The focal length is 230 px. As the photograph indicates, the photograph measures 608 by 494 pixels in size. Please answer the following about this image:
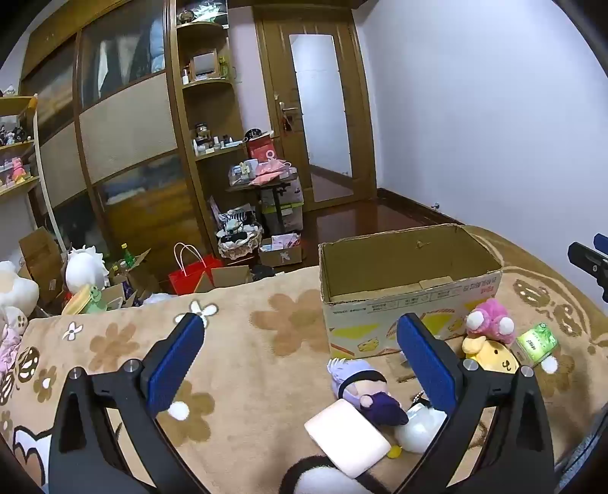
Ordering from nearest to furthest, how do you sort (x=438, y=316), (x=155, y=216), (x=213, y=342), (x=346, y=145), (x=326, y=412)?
(x=326, y=412) → (x=438, y=316) → (x=213, y=342) → (x=155, y=216) → (x=346, y=145)

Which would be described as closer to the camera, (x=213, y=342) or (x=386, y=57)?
(x=213, y=342)

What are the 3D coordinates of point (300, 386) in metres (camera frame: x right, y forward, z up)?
(0.000, 0.263, -0.176)

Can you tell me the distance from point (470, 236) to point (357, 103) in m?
1.986

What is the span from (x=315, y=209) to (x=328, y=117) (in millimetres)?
878

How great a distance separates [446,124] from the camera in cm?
115.1

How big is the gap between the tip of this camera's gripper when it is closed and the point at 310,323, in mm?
248

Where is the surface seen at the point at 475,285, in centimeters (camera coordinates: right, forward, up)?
(21.1, 22.1, -4.5)

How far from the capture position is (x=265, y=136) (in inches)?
61.69

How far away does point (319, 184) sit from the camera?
83.80 inches

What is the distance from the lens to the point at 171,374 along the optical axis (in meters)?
0.069

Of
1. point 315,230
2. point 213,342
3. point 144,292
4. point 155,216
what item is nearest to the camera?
point 213,342

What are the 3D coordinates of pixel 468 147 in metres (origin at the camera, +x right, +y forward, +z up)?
(1.027, 1.060, 0.619)

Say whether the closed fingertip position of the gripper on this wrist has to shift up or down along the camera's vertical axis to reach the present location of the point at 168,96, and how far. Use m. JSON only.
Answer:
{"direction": "up", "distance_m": 0.860}

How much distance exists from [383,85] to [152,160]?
1878 millimetres

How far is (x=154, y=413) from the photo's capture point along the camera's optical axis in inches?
2.00

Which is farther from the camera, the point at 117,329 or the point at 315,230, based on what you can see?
the point at 315,230

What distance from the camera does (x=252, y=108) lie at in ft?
5.211

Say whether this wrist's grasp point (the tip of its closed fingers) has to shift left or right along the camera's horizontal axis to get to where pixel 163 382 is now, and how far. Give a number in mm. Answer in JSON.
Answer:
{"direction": "left", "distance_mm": 48}

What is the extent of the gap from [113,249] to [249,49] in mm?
1818

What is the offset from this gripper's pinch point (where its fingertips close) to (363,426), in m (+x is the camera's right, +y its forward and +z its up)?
(0.057, 0.032, -0.128)

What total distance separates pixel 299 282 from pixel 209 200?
1.092 m

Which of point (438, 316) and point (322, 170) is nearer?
point (438, 316)

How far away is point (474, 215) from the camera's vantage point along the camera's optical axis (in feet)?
3.867

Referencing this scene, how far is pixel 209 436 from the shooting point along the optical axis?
0.200 metres

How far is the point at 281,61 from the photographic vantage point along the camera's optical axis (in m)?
1.467

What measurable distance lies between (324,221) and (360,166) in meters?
0.675
